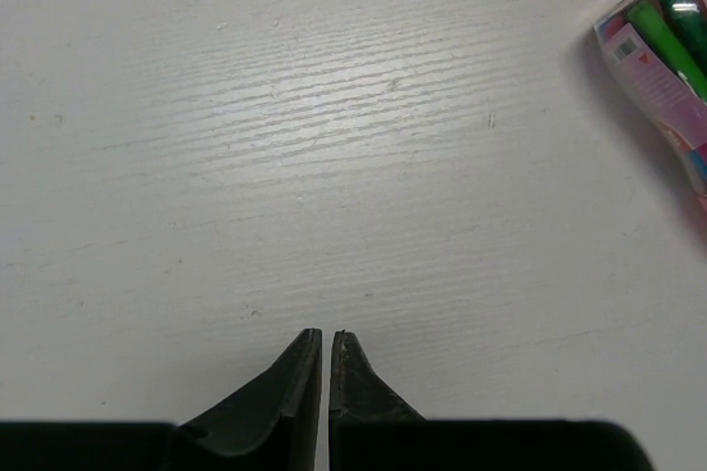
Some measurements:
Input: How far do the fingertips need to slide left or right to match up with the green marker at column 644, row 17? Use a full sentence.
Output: The side-to-side move that centers the gripper on the green marker at column 644, row 17 is 12.2 cm right.
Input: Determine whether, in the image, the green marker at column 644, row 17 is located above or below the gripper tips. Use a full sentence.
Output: In the image, the green marker at column 644, row 17 is above the gripper tips.
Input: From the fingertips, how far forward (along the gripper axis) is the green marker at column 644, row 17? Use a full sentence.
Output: The along-axis distance from the fingertips to the green marker at column 644, row 17 works out to 12.4 cm.
